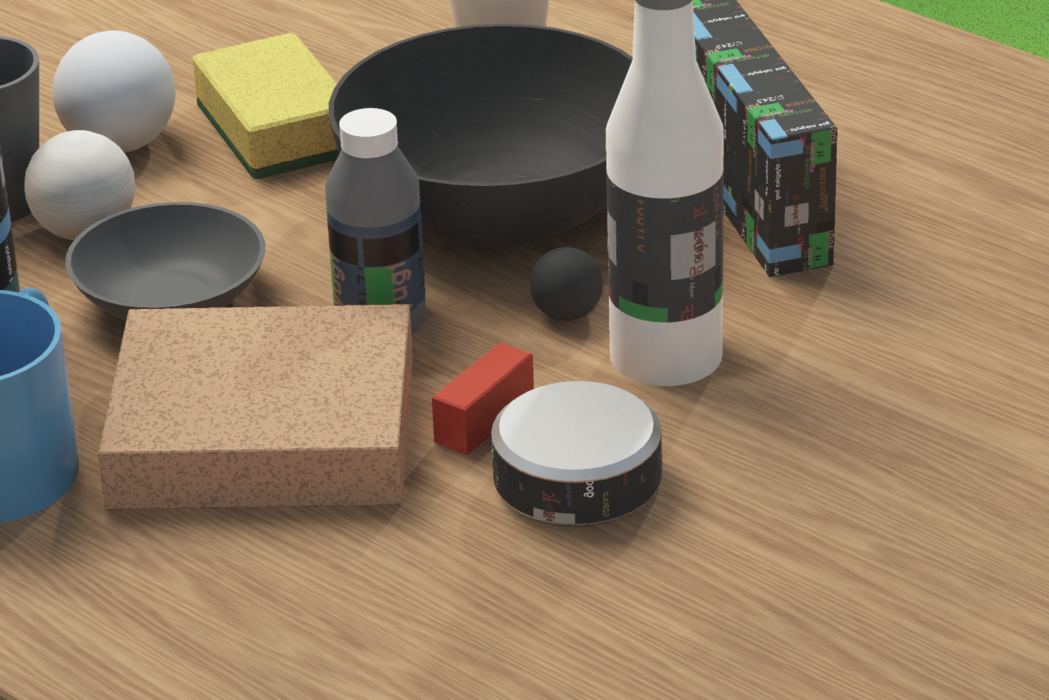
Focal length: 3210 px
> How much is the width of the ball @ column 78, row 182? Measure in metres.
about 0.06 metres
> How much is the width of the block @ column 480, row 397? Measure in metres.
about 0.03 metres
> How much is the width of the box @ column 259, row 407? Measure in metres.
about 0.15 metres
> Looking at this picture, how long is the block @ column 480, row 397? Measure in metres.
about 0.07 metres
